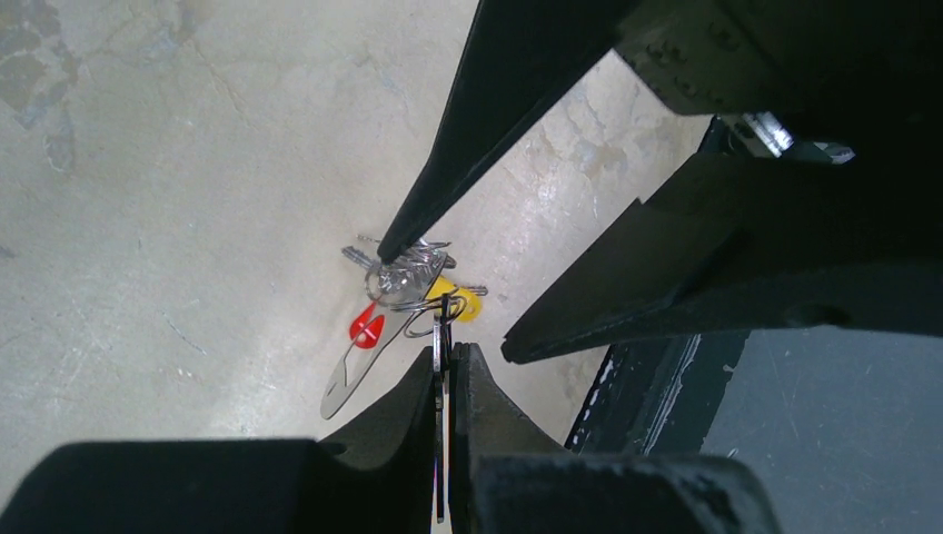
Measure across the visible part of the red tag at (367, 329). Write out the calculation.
Actual size ≈ 2.5 cm
Endpoints: (354, 343), (382, 315)
Size in the image = sqrt((382 - 354)^2 + (343 - 315)^2) = 40 px
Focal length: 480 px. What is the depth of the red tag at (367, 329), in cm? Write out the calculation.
Depth = focal length * actual size / size in the image = 480 * 2.5 / 40 = 30.0 cm
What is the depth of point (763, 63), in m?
0.083
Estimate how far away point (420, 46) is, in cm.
31.9
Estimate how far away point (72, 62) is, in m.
0.264
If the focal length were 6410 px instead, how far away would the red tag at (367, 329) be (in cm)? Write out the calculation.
Depth = focal length * actual size / size in the image = 6410 * 2.5 / 40 = 400.6 cm
